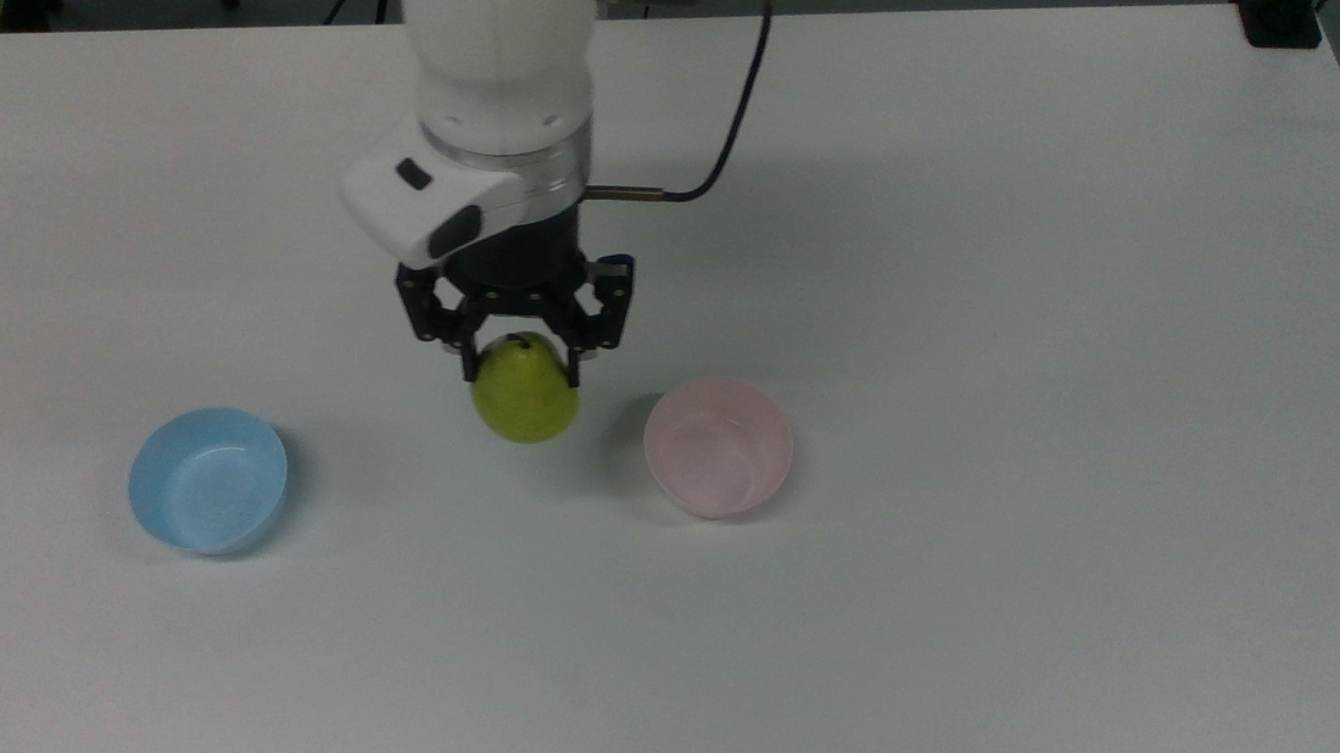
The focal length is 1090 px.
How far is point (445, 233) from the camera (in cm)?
52.8
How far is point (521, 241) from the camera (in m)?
0.57
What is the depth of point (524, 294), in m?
0.64
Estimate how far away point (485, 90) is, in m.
0.49
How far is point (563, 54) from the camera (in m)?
0.49
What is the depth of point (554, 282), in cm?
63.5
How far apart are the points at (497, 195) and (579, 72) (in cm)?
7.0
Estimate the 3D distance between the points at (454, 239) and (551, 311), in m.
0.12
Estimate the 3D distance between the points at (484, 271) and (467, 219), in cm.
6.5
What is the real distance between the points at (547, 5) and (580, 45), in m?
0.04
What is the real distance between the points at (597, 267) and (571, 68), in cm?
15.4
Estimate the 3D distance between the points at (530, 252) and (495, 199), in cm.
5.7
